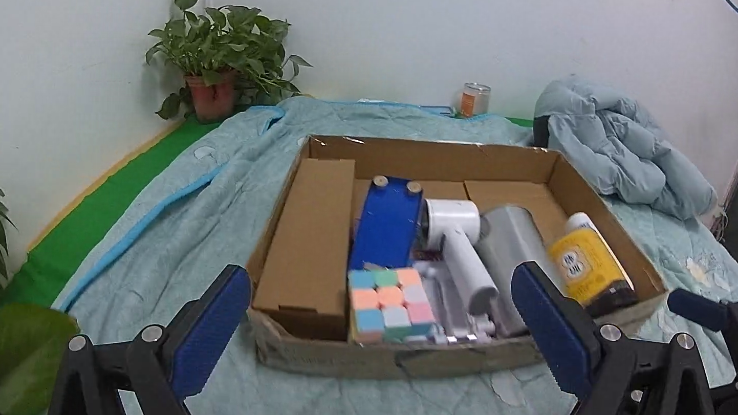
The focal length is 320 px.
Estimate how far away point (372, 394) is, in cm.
22.6
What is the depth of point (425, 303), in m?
0.216
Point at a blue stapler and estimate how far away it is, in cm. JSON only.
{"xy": [387, 227], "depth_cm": 31.5}
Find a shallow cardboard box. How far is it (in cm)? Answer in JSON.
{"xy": [287, 243], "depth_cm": 30.0}
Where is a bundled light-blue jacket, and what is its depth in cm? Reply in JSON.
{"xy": [620, 150], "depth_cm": 50.9}
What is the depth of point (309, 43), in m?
0.904
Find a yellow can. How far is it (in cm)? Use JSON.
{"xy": [584, 268], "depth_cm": 25.7}
